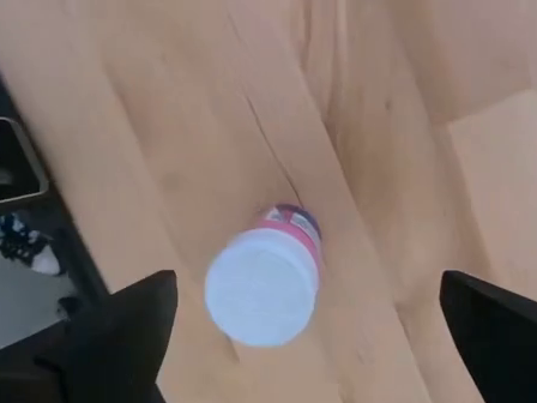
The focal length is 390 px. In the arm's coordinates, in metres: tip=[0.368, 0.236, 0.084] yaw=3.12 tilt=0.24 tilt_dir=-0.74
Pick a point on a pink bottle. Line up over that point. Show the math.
Pink bottle: pixel (264, 284)
Where the gripper would land: (321, 253)
Offset right in the image ≈ -0.017 m
Offset up in the image ≈ -0.007 m
Image right, in the arm's axes = (cos(yaw), sin(yaw)) = (cos(3.12), sin(3.12)) = (-1.000, 0.022)
Image up, in the arm's axes = (-sin(yaw), cos(yaw)) = (-0.022, -1.000)
Move = offset right * image right + offset up * image up = -0.017 * (-1.000, 0.022) + (-0.007) * (-0.022, -1.000) = (0.017, 0.007) m
Goal = tip + move = (0.368, 0.236) + (0.017, 0.007) = (0.385, 0.243) m
Length of the move = sqrt(0.017^2 + 0.007^2) = 0.018 m
Lined up to begin with (within 0.02 m)? 0.018 < 0.02, so yes
